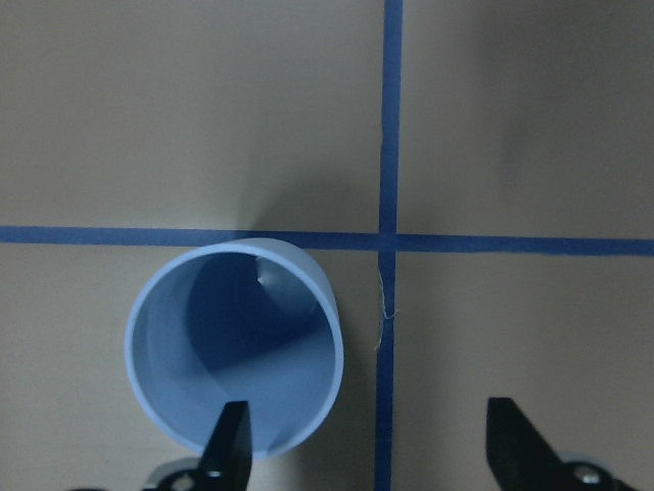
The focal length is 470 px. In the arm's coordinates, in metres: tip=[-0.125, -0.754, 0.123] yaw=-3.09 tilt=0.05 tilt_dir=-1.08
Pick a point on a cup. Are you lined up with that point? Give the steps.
Cup: pixel (235, 322)
Where the gripper would land: (357, 334)
Offset right in the image ≈ -0.066 m
Offset up in the image ≈ 0.011 m
Image right, in the arm's axes = (cos(yaw), sin(yaw)) = (cos(-3.09), sin(-3.09)) = (-0.999, -0.052)
Image up, in the arm's axes = (-sin(yaw), cos(yaw)) = (0.052, -0.999)
Move = offset right · image right + offset up · image up = -0.066 · (-0.999, -0.052) + 0.011 · (0.052, -0.999) = (0.067, -0.008) m
Target = tip + move = (-0.125, -0.754) + (0.067, -0.008) = (-0.058, -0.762) m
Distance to move = √(0.067² + (-0.008)²) = 0.067 m
Lined up (within 0.02 m)? 0.067 ≥ 0.02, so no
